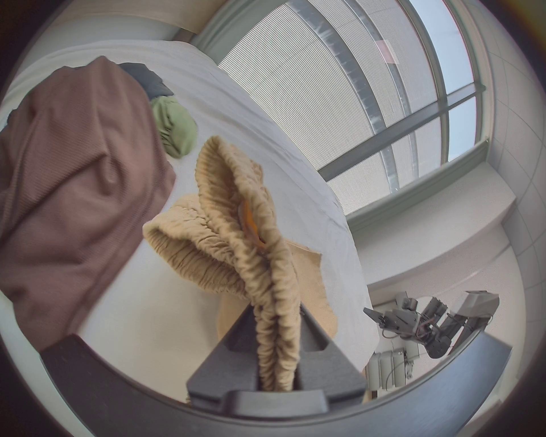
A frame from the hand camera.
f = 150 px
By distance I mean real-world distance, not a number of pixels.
Input: What distance separates the point at (210, 103) from the point at (341, 142)?
Output: 128.7 centimeters
Input: What distance separates the point at (261, 91) from the point at (316, 127)?
Output: 54.4 centimeters
Input: What distance separates the point at (388, 180) from the point at (403, 279)?
Output: 149.4 centimeters
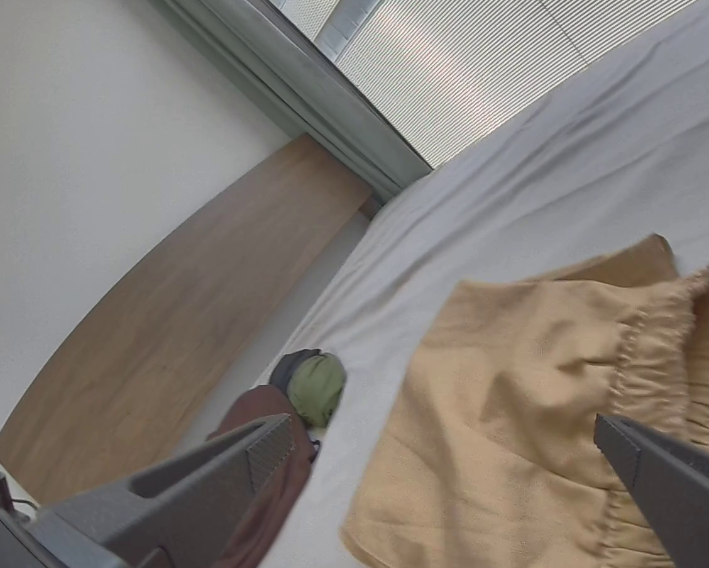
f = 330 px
Input: What distance separates the point at (500, 91) from the point at (467, 356)?
Output: 104.2 centimeters
Input: What distance separates the point at (477, 324) from the point at (304, 447)?
Output: 29.8 centimeters
Input: What distance separates the point at (310, 245) from the point at (252, 132)?
Output: 56.7 centimeters
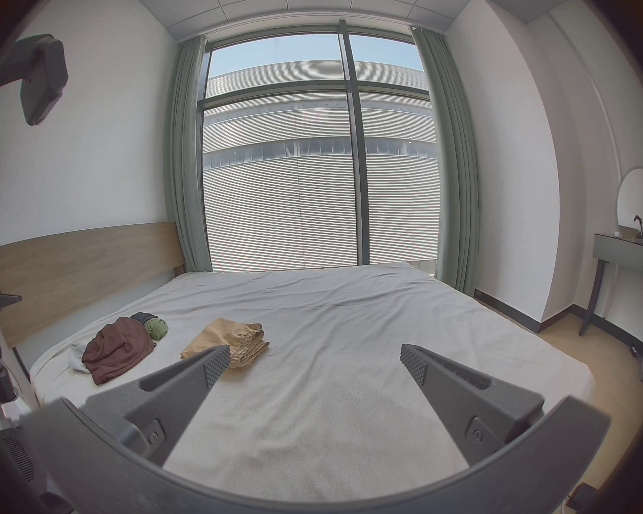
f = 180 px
Input: What distance separates the point at (236, 205) from the point at (242, 183)?
Output: 20.1 centimeters
Input: What distance separates the point at (165, 168) from the point at (261, 91)?
Output: 111.5 centimeters
Input: What distance separates the point at (332, 224) from the point at (272, 162)?
Output: 75.5 centimeters
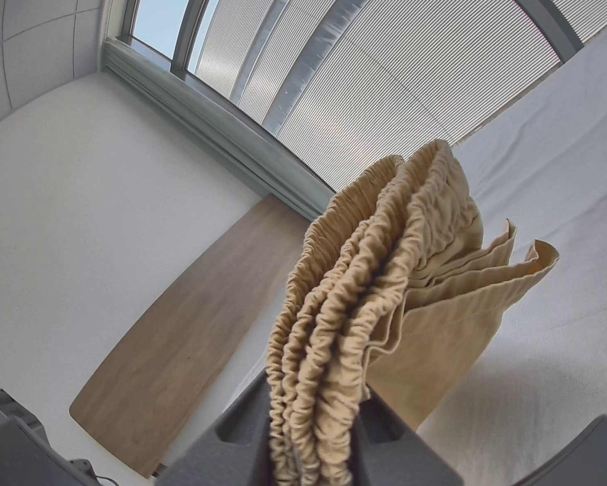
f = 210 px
Input: What distance separates the point at (162, 400) from the point at (240, 57)?
Output: 169.8 centimeters
Input: What distance separates the point at (189, 84) from the point at (483, 158)?
Output: 164.1 centimeters
Input: What distance separates the point at (133, 208) from the point at (151, 80)?
Output: 95.9 centimeters
